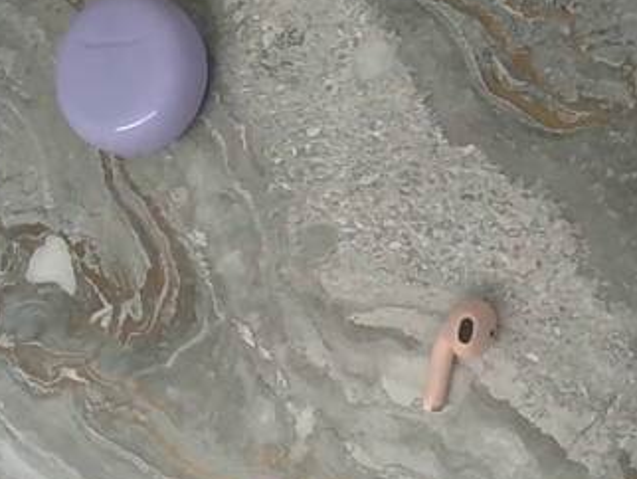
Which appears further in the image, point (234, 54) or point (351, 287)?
point (234, 54)

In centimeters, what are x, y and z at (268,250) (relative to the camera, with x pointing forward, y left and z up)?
(23.2, 1.4, -0.4)

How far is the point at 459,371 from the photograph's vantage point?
0.204 metres

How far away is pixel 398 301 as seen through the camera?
213mm

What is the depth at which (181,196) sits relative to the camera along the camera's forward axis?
24.7 centimetres

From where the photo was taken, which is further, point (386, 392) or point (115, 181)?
point (115, 181)

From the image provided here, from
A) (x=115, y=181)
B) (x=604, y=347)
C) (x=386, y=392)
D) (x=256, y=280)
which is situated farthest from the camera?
(x=115, y=181)

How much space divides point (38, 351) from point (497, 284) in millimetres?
156

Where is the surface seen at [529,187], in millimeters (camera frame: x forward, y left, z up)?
(201, -56, 14)

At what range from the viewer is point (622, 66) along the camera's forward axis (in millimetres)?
194

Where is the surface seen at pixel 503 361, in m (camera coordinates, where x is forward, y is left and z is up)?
(0.199, -0.049, -0.032)

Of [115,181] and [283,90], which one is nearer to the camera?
[283,90]

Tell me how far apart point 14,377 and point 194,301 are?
7.5 centimetres

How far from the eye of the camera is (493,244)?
0.203 m

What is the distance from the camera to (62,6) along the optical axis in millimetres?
275

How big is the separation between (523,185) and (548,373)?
50 millimetres

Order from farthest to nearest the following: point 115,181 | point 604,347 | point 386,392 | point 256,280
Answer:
point 115,181, point 256,280, point 386,392, point 604,347

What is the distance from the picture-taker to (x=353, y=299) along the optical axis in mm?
219

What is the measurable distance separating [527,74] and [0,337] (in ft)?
0.635

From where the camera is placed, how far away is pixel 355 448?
21.4cm

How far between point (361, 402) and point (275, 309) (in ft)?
0.123

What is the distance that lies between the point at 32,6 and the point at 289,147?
0.376 ft

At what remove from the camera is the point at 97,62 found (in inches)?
9.40
